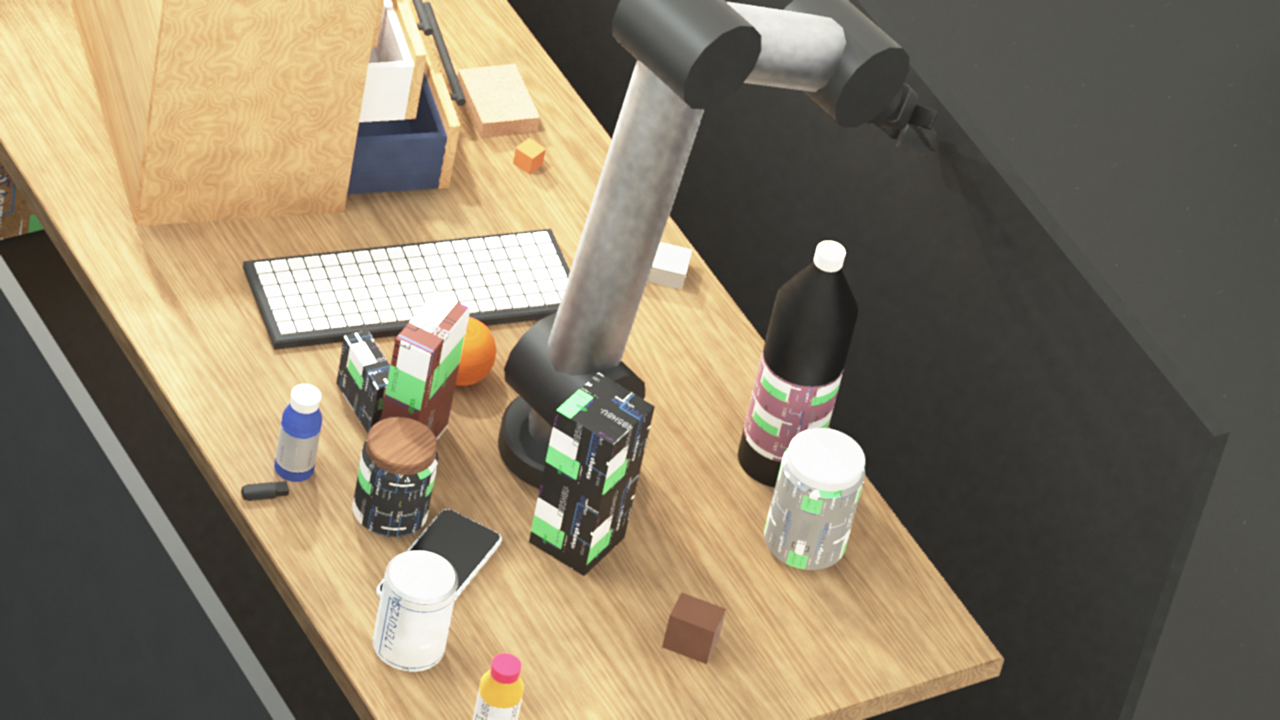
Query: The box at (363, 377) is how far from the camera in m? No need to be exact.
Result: 5.5m
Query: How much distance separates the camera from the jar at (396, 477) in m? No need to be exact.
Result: 5.3m
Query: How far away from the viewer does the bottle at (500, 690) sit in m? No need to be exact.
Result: 5.1m
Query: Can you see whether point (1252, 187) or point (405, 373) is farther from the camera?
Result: Point (1252, 187)
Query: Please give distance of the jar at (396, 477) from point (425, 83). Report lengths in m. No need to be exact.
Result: 0.6m
